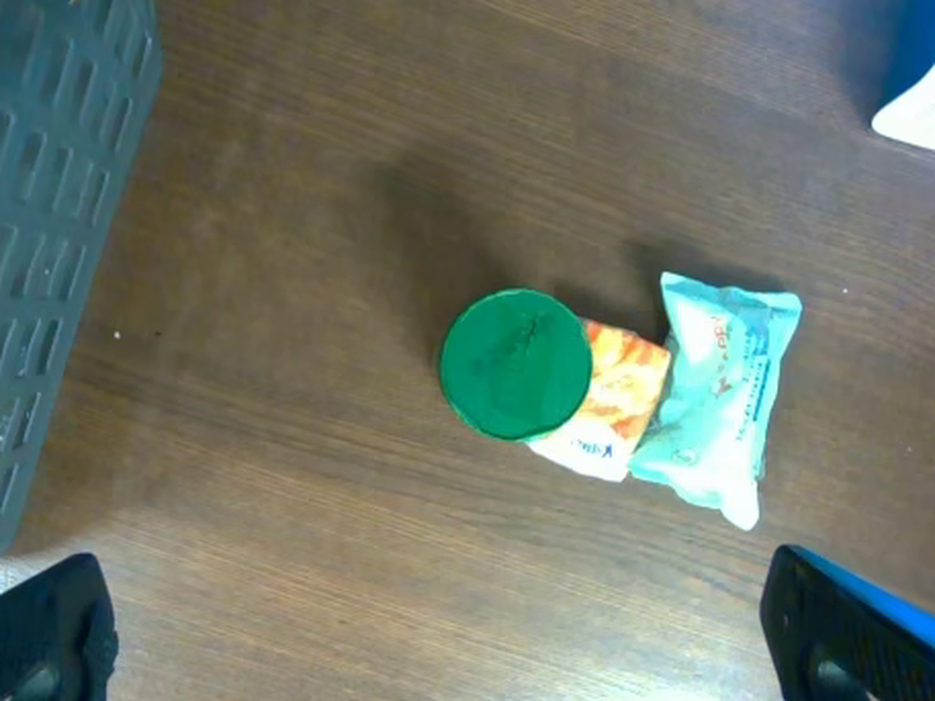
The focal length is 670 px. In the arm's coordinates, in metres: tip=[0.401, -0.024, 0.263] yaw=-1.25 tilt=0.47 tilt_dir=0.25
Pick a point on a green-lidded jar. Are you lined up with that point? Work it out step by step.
Green-lidded jar: pixel (514, 354)
Going straight down, the gripper lands at: (421, 420)
Error right in the image ≈ 0.039 m
Error up in the image ≈ 0.035 m
Image right, in the arm's axes = (cos(yaw), sin(yaw)) = (cos(-1.25), sin(-1.25)) = (0.315, -0.949)
Image up, in the arm's axes = (-sin(yaw), cos(yaw)) = (0.949, 0.315)
Move = error right × image right + error up × image up = 0.039 × (0.315, -0.949) + 0.035 × (0.949, 0.315) = (0.045, -0.026) m
Goal = tip + move = (0.401, -0.024) + (0.045, -0.026) = (0.446, -0.050) m
Distance to move = √(0.045² + (-0.026)²) = 0.052 m
Lined up (within 0.02 m)? 0.052 ≥ 0.02, so no
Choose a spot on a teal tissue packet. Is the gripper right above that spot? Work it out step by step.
Teal tissue packet: pixel (733, 323)
Going straight down, the gripper lands at: (421, 420)
Error right in the image ≈ 0.159 m
Error up in the image ≈ 0.054 m
Image right, in the arm's axes = (cos(yaw), sin(yaw)) = (cos(-1.25), sin(-1.25)) = (0.315, -0.949)
Image up, in the arm's axes = (-sin(yaw), cos(yaw)) = (0.949, 0.315)
Move = error right × image right + error up × image up = 0.159 × (0.315, -0.949) + 0.054 × (0.949, 0.315) = (0.101, -0.134) m
Goal = tip + move = (0.401, -0.024) + (0.101, -0.134) = (0.502, -0.158) m
Distance to move = √(0.101² + (-0.134)²) = 0.168 m
Lined up (within 0.02 m)? 0.168 ≥ 0.02, so no
